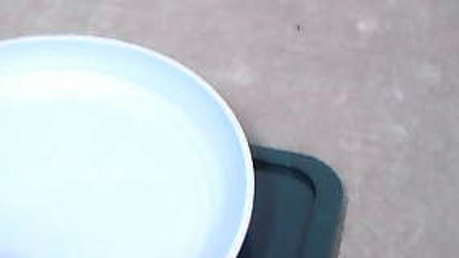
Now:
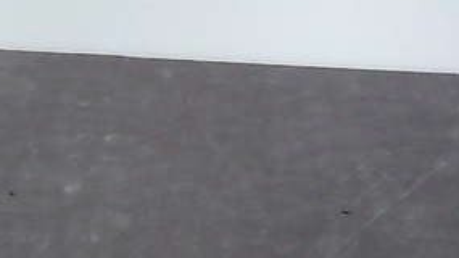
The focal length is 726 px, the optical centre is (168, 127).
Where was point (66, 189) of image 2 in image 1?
[360, 26]
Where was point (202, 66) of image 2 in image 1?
out of view
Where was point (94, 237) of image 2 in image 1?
[398, 93]
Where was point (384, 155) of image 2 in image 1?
out of view
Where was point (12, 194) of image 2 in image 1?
[298, 28]
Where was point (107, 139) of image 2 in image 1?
out of view
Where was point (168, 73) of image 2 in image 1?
out of view
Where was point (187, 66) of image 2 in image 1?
out of view
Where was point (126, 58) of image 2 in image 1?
out of view
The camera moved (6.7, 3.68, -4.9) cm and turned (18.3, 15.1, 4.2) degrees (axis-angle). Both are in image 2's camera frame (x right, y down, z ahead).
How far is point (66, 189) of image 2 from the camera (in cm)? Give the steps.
Same point in image 1: (360, 26)
Lens distortion: small
With the camera's turn undone = (360, 26) rotated by (-18.3, -15.1, -4.2) degrees = (164, 254)
Parallax in x = 164 - 66 = 98 px
Pixels from centre = 164 - 168 = -4 px
Depth = (focal length * move right - pixels from centre * move ahead) / parallax = (726 * 6.7 - (-4) * (-4.9)) / 98 = (4864.2 - 19.6) / 98 = 4844.6 / 98 = 49.4 cm
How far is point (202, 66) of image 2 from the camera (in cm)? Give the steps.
Same point in image 1: out of view, so can't triangulate
Depth by eye ~ 73.5 cm
